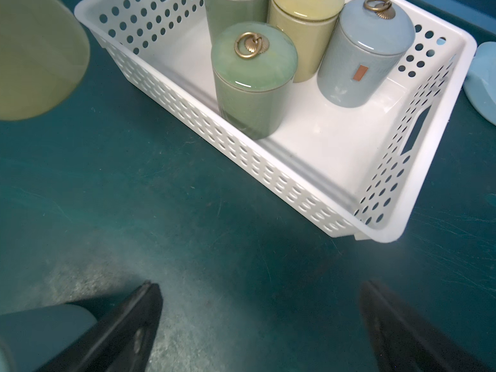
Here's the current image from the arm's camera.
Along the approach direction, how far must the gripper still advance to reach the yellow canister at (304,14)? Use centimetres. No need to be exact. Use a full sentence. Ignoring sideways offset, the yellow canister at (304,14) is ahead of the fingertips along the gripper's pointing direction by 21 centimetres.
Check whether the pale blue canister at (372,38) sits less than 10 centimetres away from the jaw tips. Nope.
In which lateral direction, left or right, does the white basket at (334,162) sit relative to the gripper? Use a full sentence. The side of the gripper that the white basket at (334,162) is on is the right.
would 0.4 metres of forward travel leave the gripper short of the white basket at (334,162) Nope.
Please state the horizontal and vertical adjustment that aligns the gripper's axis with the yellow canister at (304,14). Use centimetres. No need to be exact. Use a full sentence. The sideways and vertical offset from the gripper's axis to the yellow canister at (304,14) is 5 centimetres right and 13 centimetres up.
